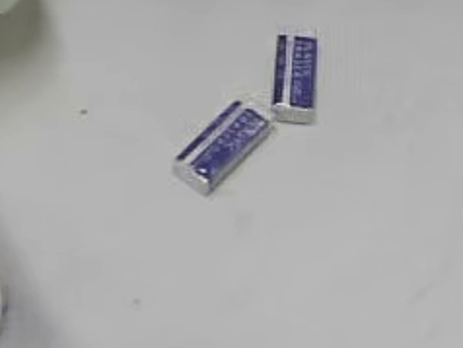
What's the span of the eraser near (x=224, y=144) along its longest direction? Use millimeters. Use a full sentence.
At its longest, the eraser near (x=224, y=144) measures roughly 48 millimeters.
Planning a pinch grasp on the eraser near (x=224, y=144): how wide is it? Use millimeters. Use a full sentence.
From the image, the width of the eraser near (x=224, y=144) is estimated at 23 millimeters.
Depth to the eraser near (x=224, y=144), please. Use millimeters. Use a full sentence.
The camera is separated from the eraser near (x=224, y=144) by 422 millimeters.
